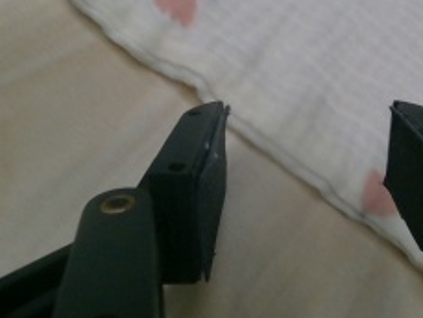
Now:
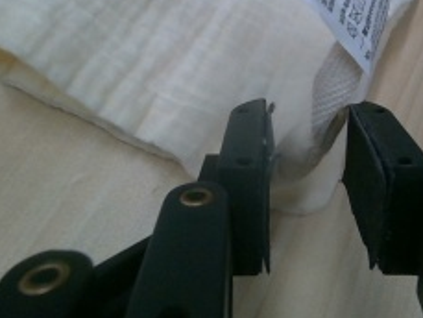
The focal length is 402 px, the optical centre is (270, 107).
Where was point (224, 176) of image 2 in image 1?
on the gripper
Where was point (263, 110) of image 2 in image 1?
on the gripper
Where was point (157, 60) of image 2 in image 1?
out of view
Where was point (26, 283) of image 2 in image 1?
on the gripper
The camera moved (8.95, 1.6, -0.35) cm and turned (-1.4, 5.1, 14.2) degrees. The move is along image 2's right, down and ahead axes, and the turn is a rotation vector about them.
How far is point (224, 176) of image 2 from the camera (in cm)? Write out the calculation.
In image 1: it moves with the camera, so can't triangulate
Depth by eye: about 7.5 cm
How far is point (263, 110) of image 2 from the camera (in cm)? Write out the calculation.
In image 1: it moves with the camera, so can't triangulate
Depth by eye: about 9.9 cm
